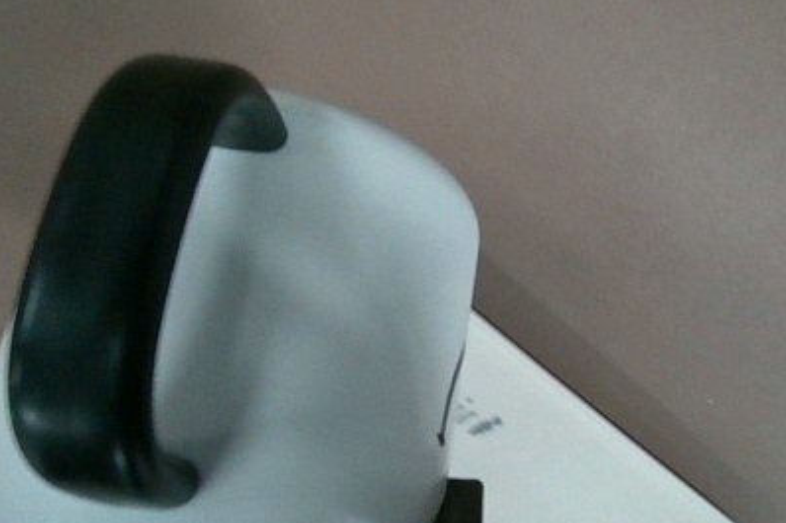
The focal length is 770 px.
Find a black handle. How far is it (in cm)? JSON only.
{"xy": [107, 241], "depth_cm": 9.1}
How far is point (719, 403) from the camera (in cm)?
40.2
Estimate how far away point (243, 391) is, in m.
0.122
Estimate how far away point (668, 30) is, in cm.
31.6
